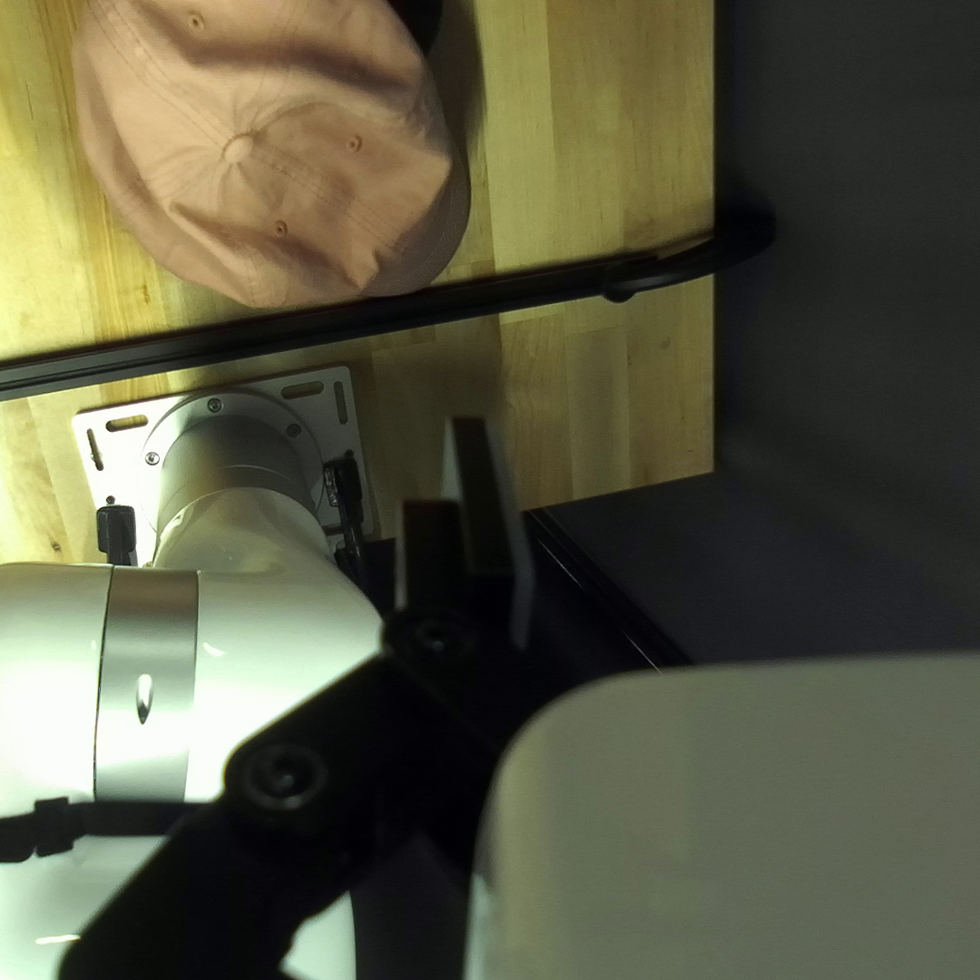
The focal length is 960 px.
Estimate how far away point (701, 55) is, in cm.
62.5
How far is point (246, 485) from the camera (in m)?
0.476
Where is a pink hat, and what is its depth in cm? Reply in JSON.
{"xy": [266, 141], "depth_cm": 45.7}
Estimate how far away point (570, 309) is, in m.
0.669
